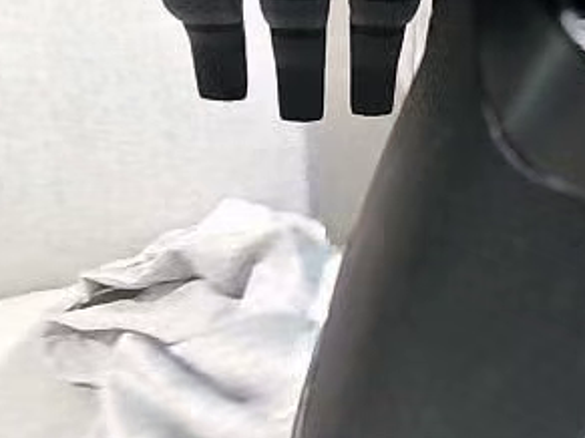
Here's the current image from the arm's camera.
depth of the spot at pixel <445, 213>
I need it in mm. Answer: Approximately 62 millimetres.
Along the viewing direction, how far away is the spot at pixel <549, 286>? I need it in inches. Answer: It's about 2.3 inches away.
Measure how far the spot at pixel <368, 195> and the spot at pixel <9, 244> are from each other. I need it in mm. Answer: About 297 millimetres.
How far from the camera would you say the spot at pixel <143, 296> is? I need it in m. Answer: Approximately 0.301 metres.
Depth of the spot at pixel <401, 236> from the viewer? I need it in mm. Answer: I'd say 69 millimetres.
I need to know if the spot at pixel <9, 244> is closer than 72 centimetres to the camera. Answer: Yes
